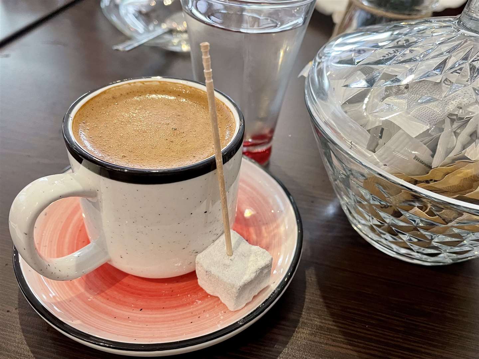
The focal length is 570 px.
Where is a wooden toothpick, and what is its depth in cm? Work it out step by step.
Pixel: (217, 141)
Opposite edges: (205, 42), (230, 254)
Span in pixels = √((230 - 205)² + (254 - 42)²) = 213 px
Real span ≈ 7.4 cm
Depth = focal length · real span / span in pixels = 570 · 7.4 / 213 = 19.8 cm
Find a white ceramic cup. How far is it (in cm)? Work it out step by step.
Pixel: (131, 207)
Opposite edges: (11, 234), (237, 184)
Span in pixels = √((237 - 11)² + (234 - 184)²) = 231 px
Real span ≈ 8.4 cm
Depth = focal length · real span / span in pixels = 570 · 8.4 / 231 = 20.7 cm
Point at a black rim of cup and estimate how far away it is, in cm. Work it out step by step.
Pixel: (145, 173)
Opposite edges: (67, 148), (238, 150)
Span in pixels = √((238 - 67)² + (150 - 148)²) = 171 px
Real span ≈ 5.9 cm
Depth = focal length · real span / span in pixels = 570 · 5.9 / 171 = 19.7 cm
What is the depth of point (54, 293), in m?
0.214
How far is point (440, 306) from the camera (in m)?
0.238
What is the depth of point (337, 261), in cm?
25.3
